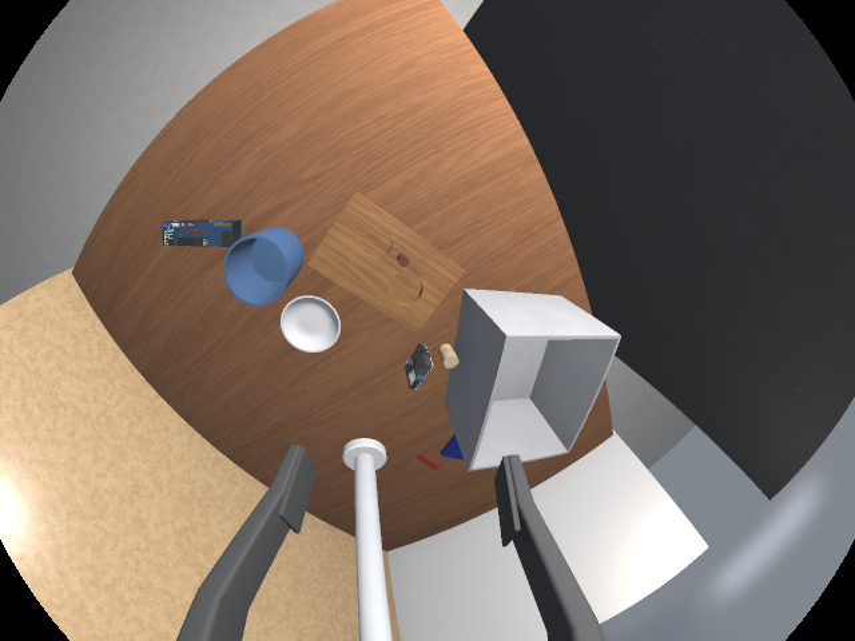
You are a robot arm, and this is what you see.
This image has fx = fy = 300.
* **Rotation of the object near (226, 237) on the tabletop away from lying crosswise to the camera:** 10 deg
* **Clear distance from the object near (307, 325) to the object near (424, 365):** 12.3 cm
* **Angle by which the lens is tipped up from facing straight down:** 26 deg
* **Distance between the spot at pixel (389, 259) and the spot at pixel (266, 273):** 18.3 cm
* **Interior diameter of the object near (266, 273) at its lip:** 7.9 cm
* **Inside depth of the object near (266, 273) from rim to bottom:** 8.6 cm
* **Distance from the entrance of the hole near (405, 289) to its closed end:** 1.1 cm
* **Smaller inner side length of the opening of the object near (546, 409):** 17.8 cm
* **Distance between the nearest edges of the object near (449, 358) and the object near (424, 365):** 2.4 cm
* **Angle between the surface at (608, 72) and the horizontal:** 90 deg
